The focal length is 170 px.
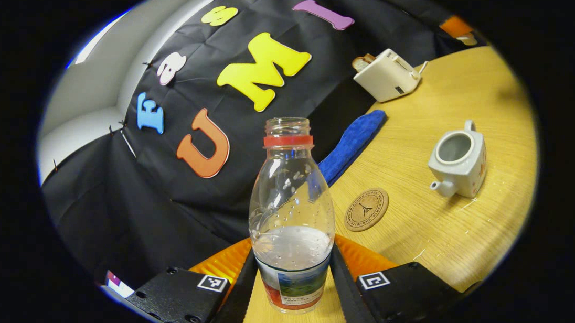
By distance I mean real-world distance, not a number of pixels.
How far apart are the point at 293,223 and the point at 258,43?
31.36 inches

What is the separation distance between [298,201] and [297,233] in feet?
0.076

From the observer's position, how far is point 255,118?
627mm

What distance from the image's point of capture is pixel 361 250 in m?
0.096

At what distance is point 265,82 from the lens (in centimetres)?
58.8

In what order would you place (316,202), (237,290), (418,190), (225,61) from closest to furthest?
(237,290) < (316,202) < (418,190) < (225,61)

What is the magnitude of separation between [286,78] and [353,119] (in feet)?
1.061

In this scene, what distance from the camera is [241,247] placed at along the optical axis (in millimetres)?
111

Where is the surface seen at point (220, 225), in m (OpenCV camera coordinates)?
(-0.340, 0.359, 0.740)

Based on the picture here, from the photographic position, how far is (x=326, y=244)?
0.096m

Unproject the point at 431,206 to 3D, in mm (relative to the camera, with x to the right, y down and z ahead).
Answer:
(170, 59, 137)

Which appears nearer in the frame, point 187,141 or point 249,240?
point 249,240

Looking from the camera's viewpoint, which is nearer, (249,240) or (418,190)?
(249,240)

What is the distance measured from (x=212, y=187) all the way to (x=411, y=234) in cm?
74.6

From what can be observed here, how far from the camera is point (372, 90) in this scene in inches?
19.38

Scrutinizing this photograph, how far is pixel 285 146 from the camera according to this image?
9.7 centimetres

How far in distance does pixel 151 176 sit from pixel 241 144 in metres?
0.601

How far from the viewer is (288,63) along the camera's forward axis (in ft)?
1.866

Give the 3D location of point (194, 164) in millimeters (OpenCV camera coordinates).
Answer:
(-433, 11, 695)

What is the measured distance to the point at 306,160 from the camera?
101mm

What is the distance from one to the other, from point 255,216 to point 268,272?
0.160ft

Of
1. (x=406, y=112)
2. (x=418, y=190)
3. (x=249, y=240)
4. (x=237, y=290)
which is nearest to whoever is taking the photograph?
(x=237, y=290)

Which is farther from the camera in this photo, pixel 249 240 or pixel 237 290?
pixel 249 240
